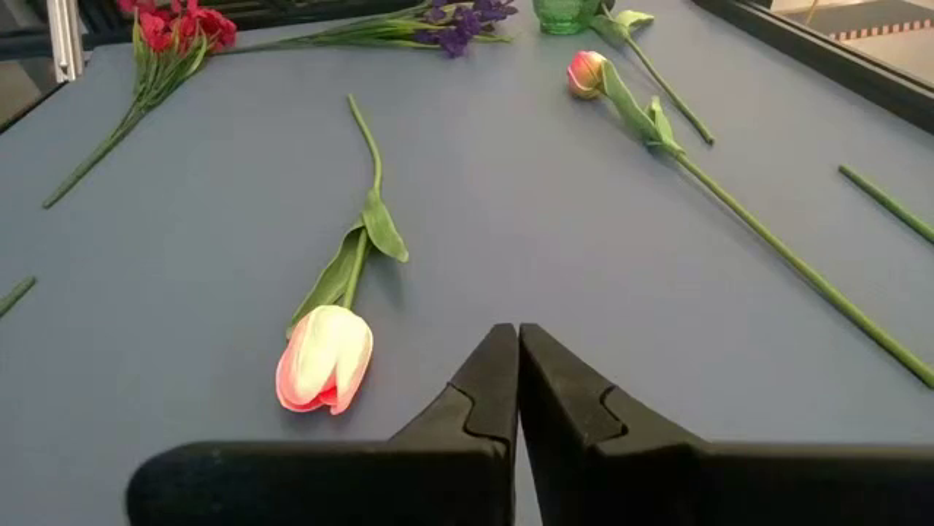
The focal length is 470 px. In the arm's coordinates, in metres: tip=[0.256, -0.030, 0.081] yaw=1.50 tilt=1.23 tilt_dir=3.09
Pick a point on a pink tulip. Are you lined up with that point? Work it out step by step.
Pink tulip: at (326, 357)
Going straight down, the gripper lands at: (526, 503)
Gap right in the image ≈ -0.078 m
Gap up in the image ≈ 0.050 m
Image right, in the arm's axes = (cos(yaw), sin(yaw)) = (cos(1.50), sin(1.50)) = (0.071, 0.997)
Image up, in the arm's axes = (-sin(yaw), cos(yaw)) = (-0.997, 0.071)
Move = gap right × image right + gap up × image up = -0.078 × (0.071, 0.997) + 0.050 × (-0.997, 0.071) = (-0.055, -0.074) m
Target = tip + move = (0.256, -0.030) + (-0.055, -0.074) = (0.201, -0.104) m
Distance to move = √((-0.055)² + (-0.074)²) = 0.092 m
Lined up (within 0.02 m)? 0.092 ≥ 0.02, so no
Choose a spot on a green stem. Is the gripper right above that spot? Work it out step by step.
Green stem: at (870, 189)
Going straight down, the gripper lands at: (526, 503)
Gap right in the image ≈ 0.218 m
Gap up in the image ≈ 0.168 m
Image right, in the arm's axes = (cos(yaw), sin(yaw)) = (cos(1.50), sin(1.50)) = (0.071, 0.997)
Image up, in the arm's axes = (-sin(yaw), cos(yaw)) = (-0.997, 0.071)
Move = gap right × image right + gap up × image up = 0.218 × (0.071, 0.997) + 0.168 × (-0.997, 0.071) = (-0.152, 0.229) m
Target = tip + move = (0.256, -0.030) + (-0.152, 0.229) = (0.104, 0.199) m
Distance to move = √((-0.152)² + 0.229²) = 0.275 m
Lined up (within 0.02 m)? 0.275 ≥ 0.02, so no
